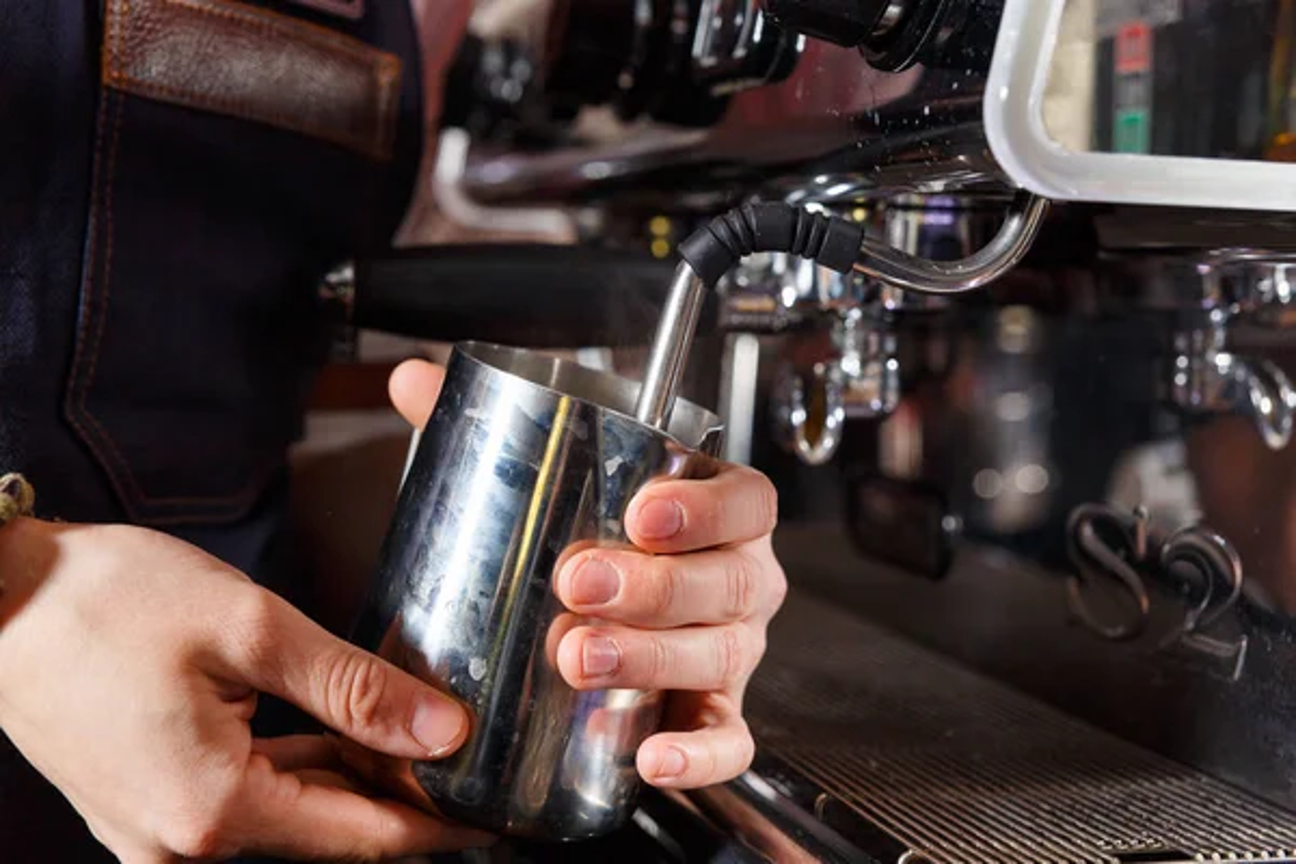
Input: How wide does the machine handle located at column 515, row 297 measure?
Output: ~30 millimetres
Input: How broad is the stainless steel milk pitcher located at column 500, row 573?
Output: ~83 millimetres
Input: The steam wand located at column 817, row 249 to the machine handle located at column 515, row 297, how far?
Output: ~161 millimetres
Input: Work out whether the machine handle located at column 515, row 297 or the steam wand located at column 817, row 249 is the more distant one.
Output: the machine handle
Input: what depth is the stainless steel milk pitcher located at column 500, row 573 at
Output: ~461 millimetres
